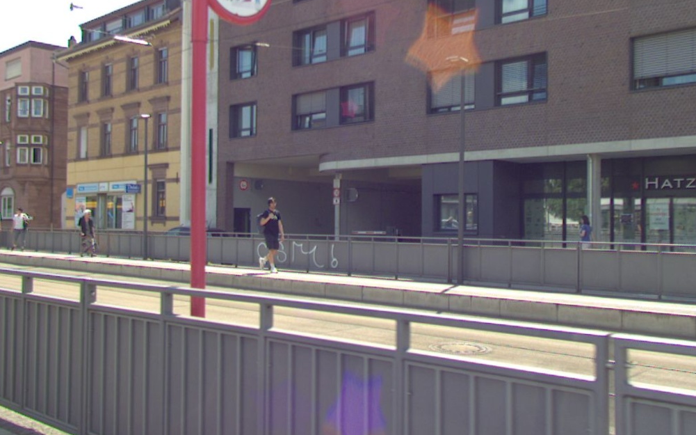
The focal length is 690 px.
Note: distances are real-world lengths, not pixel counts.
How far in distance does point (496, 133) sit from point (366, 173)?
34.1ft

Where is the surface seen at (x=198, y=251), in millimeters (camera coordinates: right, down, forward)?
(-4552, 1002, 20906)

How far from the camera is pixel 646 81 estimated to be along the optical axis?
73.9 feet

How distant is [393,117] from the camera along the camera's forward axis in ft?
92.0

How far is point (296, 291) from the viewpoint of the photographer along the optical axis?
14832 millimetres

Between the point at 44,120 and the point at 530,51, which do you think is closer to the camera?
the point at 530,51

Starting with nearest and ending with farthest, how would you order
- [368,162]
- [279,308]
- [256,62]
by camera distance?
[279,308]
[368,162]
[256,62]

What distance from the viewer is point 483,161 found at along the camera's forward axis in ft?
83.3

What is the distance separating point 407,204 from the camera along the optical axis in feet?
123

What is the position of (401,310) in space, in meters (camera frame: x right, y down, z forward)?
(0.92, 1.57, 12.21)

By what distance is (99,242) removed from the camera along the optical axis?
2449 cm

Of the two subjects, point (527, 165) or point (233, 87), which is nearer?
point (527, 165)

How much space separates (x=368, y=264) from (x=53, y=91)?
43.5m

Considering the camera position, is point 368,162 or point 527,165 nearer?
point 527,165

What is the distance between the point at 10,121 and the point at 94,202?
1127 centimetres

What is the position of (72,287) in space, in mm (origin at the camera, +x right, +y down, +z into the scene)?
(-6396, 1564, 15873)

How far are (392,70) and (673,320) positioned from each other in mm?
19790

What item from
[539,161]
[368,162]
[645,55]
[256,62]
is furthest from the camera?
[256,62]

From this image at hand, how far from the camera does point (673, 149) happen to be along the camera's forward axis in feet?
71.9

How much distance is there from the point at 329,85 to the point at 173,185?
12.6 metres

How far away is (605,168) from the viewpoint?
2458 centimetres

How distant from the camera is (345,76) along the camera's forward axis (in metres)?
29.8

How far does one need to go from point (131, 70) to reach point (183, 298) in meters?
31.5
